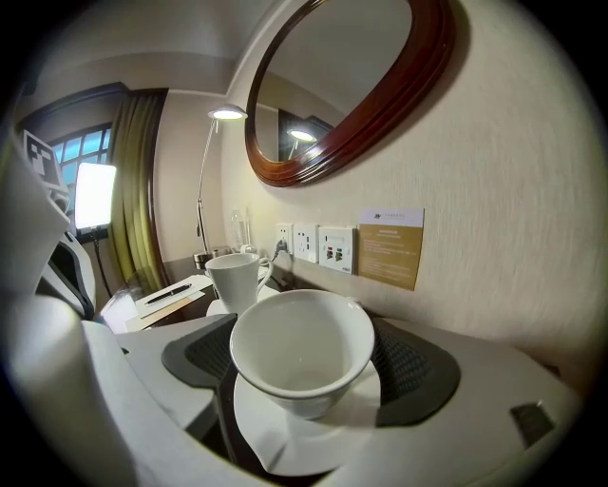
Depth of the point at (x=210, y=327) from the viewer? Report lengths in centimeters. 6.0 cm.
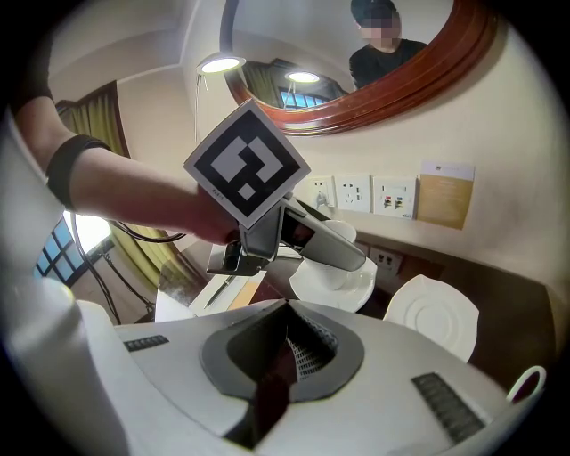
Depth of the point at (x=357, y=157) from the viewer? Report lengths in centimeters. 24.9 cm.
